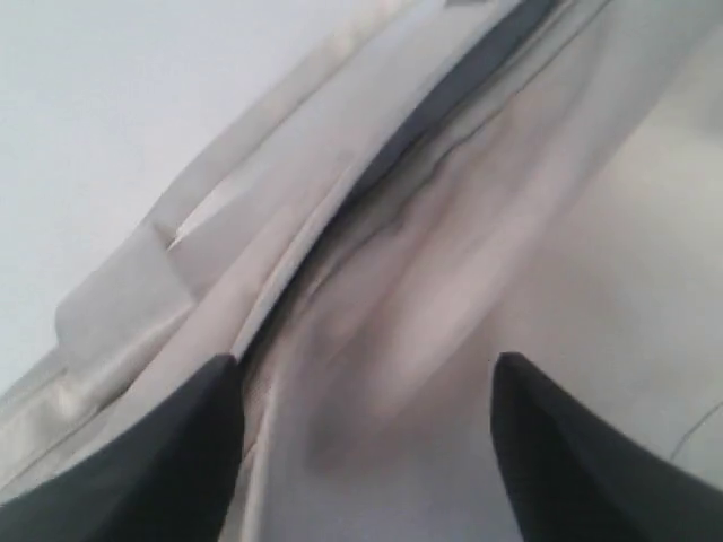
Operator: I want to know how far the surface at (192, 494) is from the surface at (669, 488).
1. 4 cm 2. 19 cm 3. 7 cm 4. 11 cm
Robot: 3. 7 cm
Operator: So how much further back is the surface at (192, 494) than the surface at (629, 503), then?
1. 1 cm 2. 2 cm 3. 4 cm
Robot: 2. 2 cm
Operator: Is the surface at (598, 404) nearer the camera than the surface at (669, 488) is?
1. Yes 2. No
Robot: 2. No
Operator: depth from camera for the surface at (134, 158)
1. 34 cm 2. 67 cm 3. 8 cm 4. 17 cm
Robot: 1. 34 cm
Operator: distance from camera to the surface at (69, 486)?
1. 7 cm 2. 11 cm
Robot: 1. 7 cm
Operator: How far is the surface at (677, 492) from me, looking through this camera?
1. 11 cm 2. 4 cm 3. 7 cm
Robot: 3. 7 cm
